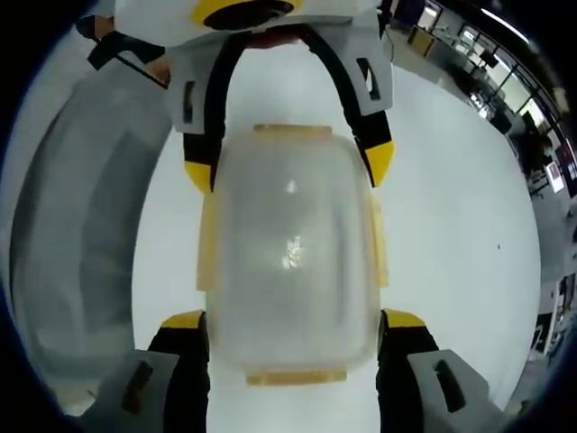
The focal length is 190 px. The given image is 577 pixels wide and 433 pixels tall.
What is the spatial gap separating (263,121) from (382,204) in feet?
0.601

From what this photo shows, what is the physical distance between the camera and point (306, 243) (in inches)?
5.66

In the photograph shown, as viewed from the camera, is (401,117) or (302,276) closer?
(302,276)

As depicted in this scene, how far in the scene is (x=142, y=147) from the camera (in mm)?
206

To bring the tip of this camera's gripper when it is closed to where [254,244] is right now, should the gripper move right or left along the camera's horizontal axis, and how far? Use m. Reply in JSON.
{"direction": "left", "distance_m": 0.039}

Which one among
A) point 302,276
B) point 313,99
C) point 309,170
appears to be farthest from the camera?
point 313,99

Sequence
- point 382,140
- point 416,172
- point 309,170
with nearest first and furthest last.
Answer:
point 382,140 → point 309,170 → point 416,172

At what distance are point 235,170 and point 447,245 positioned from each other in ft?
0.902

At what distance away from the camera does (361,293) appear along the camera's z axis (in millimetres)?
133

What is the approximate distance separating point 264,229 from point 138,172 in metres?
0.216

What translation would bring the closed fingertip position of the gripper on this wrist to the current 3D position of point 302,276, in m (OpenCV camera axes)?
(-0.003, -0.015, 0.008)

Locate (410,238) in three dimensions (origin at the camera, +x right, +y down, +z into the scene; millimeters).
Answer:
(141, 20, 194)

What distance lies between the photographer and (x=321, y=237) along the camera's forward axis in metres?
0.146

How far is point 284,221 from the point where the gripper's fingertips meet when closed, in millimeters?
61

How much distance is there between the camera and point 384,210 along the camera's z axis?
0.201 meters

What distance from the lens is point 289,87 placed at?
25.6cm

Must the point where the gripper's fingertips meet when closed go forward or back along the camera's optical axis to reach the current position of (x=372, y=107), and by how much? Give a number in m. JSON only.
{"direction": "back", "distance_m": 0.044}

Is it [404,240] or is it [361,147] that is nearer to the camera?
[361,147]

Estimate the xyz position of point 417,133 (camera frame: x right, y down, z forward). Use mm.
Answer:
(218, -153, 251)

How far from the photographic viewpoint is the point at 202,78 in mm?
70

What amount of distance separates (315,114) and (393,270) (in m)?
0.225

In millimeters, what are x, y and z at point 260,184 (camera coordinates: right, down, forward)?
(-26, -30, 154)

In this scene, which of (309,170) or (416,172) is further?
(416,172)

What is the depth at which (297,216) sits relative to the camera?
0.150 metres

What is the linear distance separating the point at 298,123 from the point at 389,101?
169 millimetres

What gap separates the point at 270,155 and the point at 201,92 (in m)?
0.089

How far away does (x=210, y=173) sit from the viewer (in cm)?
12.9
